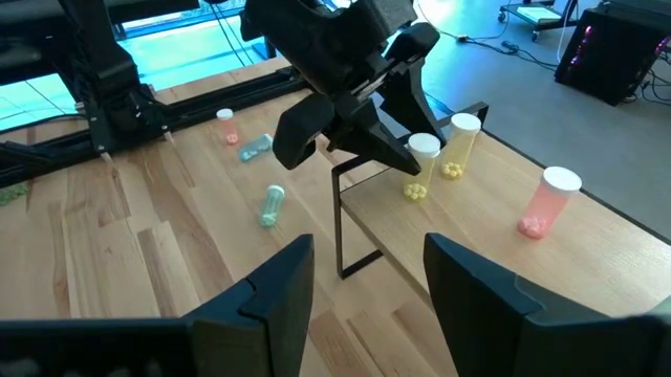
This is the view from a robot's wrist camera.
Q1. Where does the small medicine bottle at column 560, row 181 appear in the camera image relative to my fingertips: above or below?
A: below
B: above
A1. B

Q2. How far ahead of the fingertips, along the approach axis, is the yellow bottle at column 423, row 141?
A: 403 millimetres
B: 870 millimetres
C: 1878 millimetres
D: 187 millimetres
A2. D

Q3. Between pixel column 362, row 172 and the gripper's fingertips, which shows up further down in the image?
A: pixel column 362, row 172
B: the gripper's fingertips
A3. B

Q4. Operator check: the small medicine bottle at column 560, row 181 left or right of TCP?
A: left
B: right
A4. B

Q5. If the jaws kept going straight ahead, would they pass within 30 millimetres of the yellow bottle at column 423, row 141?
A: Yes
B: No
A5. B

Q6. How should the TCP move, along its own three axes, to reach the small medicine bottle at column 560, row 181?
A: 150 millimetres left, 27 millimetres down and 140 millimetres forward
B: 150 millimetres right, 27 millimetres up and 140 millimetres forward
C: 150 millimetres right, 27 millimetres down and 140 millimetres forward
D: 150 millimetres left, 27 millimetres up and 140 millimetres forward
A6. C

